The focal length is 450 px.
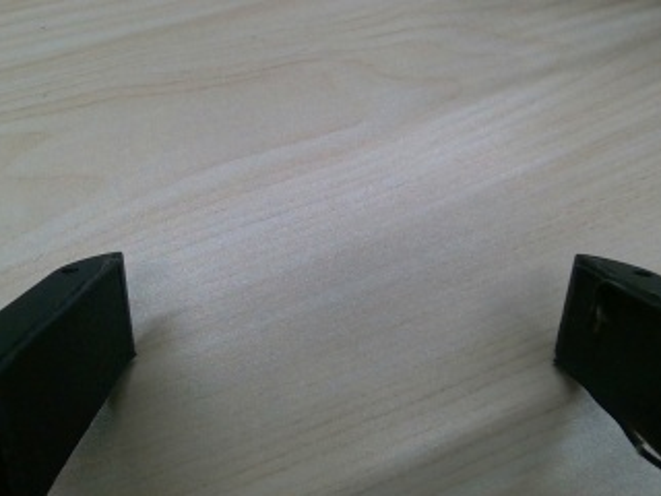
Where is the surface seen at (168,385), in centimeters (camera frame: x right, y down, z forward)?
(-3.5, 3.0, 9.5)

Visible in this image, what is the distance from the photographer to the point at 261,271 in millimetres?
108

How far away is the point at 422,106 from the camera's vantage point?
0.437ft

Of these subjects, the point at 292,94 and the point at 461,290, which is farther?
the point at 292,94

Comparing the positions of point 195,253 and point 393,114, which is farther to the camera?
point 393,114

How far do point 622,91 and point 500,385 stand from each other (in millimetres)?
100

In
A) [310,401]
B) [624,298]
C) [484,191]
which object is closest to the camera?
[624,298]

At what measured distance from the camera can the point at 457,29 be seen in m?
0.148

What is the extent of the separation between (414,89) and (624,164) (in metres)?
0.062

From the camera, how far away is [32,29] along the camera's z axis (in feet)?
0.463

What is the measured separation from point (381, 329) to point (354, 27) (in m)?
0.101

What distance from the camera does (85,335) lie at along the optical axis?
0.070m

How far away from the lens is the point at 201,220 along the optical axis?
113 mm

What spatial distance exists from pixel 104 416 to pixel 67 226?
0.162 feet

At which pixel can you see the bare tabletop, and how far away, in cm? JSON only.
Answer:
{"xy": [300, 156], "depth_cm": 12.3}

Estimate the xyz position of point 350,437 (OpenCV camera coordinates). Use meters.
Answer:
(0.004, 0.039, 0.093)

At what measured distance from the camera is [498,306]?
0.351ft

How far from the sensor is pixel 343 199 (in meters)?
0.118
